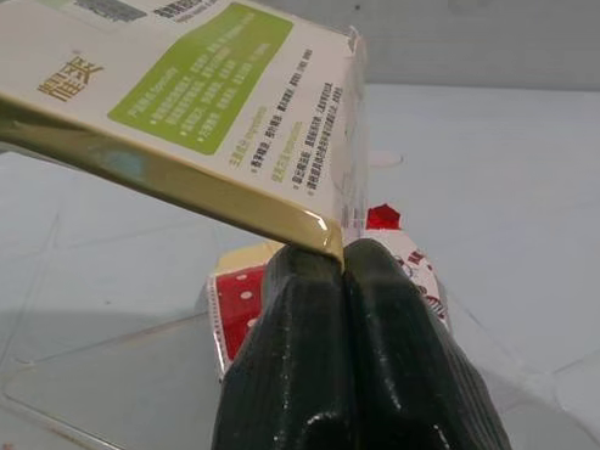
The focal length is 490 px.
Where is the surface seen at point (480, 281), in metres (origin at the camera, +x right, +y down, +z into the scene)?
(0.100, 0.031, 0.275)

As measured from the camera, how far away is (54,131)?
3.64 inches

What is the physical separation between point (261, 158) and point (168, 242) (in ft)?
0.776

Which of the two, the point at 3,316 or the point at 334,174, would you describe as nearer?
the point at 334,174

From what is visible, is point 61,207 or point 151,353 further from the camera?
point 61,207

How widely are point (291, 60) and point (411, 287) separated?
10.4 centimetres

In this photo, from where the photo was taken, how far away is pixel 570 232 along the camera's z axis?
1.069 feet

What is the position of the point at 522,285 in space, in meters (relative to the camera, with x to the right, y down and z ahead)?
(0.122, 0.033, 0.272)

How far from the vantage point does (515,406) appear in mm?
194

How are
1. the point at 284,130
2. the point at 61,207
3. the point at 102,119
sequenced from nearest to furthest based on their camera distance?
the point at 102,119 → the point at 284,130 → the point at 61,207

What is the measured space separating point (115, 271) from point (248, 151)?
0.220 meters

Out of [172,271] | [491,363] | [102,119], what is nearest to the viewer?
[102,119]

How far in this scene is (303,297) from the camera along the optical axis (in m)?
0.071

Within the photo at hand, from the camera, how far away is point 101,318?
255 millimetres

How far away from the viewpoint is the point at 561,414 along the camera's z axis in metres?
0.191

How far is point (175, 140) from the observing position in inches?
3.92

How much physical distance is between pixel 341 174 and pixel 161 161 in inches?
1.63

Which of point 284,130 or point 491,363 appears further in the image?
point 491,363

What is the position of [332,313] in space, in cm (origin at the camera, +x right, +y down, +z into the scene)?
(0.5, 1.2, 6.9)

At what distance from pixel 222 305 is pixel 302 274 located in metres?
0.148

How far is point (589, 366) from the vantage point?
215mm

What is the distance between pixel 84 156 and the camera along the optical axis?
0.311 ft

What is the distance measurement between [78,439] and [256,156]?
0.485ft
